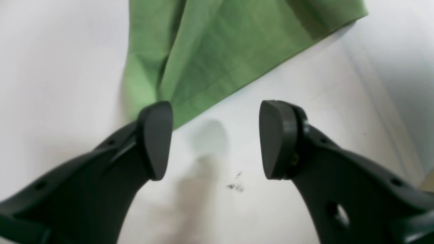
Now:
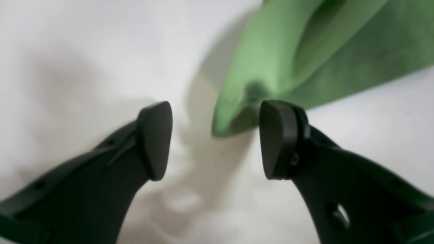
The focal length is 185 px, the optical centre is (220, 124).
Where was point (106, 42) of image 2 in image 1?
[28, 112]
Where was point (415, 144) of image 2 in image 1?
[251, 138]
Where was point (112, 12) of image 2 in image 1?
[33, 91]
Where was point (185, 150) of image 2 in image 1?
hidden
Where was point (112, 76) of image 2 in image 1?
[33, 136]
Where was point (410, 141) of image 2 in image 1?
[247, 137]
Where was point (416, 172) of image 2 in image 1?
[258, 159]
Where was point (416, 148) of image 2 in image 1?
[253, 141]
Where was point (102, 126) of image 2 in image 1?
[26, 177]
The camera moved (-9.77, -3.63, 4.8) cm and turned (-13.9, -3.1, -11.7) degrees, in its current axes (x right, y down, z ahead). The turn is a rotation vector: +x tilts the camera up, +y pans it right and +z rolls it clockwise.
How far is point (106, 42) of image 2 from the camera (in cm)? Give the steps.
Same point in image 1: (28, 112)
Lens distortion: small
With the camera's turn undone = (28, 112) rotated by (13.9, 3.1, 11.7) degrees = (46, 28)
Parallax in x = 46 − 106 = -60 px
Pixels from centre = 46 − 220 = -174 px
Depth = (focal length × move right − pixels from centre × move ahead) / parallax = (185 × (-9.77) − (-174) × 4.8) / (-60) = (-1807.45 − (-835.2)) / (-60) = -972.25 / (-60) = 16.2 cm
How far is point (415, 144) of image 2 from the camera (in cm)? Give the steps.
Same point in image 1: (251, 138)
Lens distortion: too large to triangulate
Depth ≈ 12.8 cm
